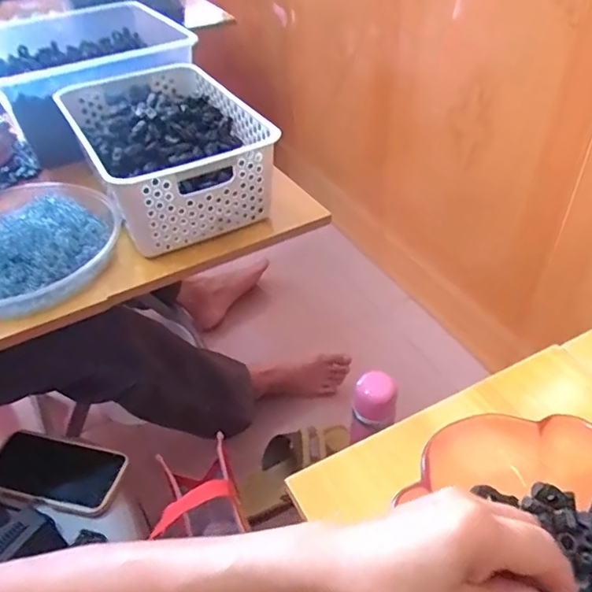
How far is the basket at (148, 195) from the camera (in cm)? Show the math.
Edge pixels: (101, 184), (276, 127)
Physical size ~ 24.3 cm
Size in the image = sqrt((276 - 101)**2 + (184 - 127)**2) = 184 px
Focal length ~ 540 px
Distance from the camera = focal length * physical size / size in the image = 540 * 24.3 / 184 = 71.3 cm
